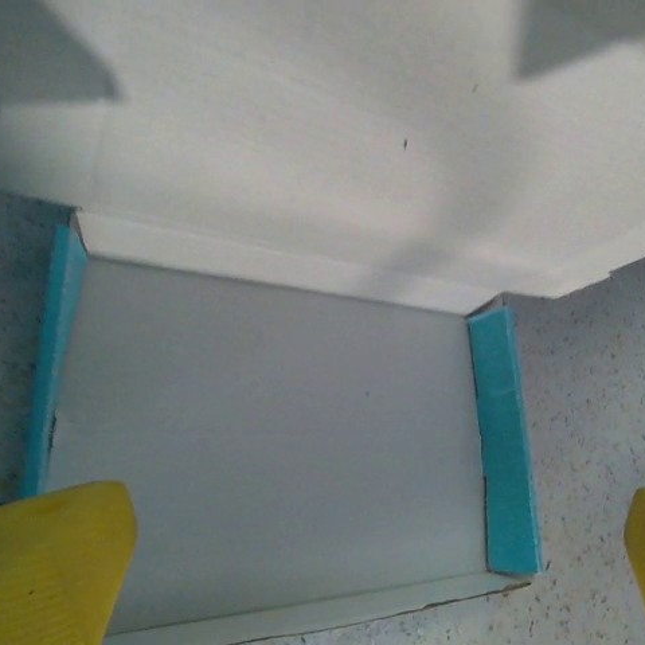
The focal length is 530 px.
Work out how far the paper box at (264,430) is from the camera's viewpoint.
21.1 centimeters.
is the gripper right of the paper box at (264,430)
Answer yes or no.
Yes.
